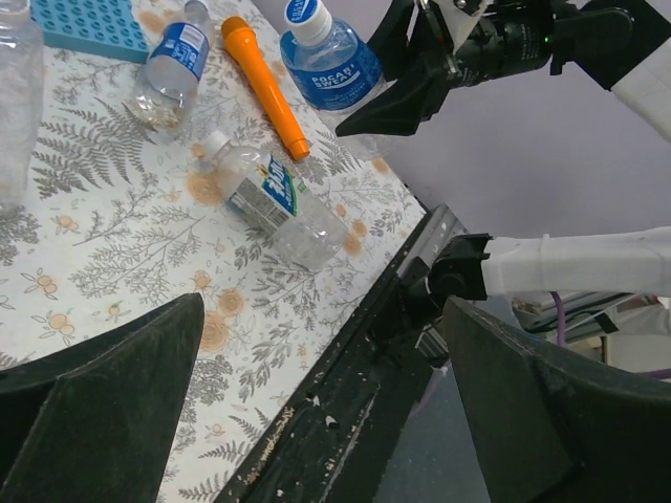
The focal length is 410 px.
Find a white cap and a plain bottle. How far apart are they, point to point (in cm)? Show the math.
White cap: pixel (308, 18), depth: about 28.7 cm
Plain bottle: pixel (164, 96), depth: about 46.5 cm
Gap across the image: about 17.3 cm
Depth gap = 46.5 - 28.7 = 17.8 cm
Total distance = sqrt(gap across the image^2 + depth gap^2) = sqrt(17.3^2 + 17.8^2) = 24.8 cm
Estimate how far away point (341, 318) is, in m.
0.52
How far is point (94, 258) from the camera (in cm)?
37.0
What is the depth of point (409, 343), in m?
0.58
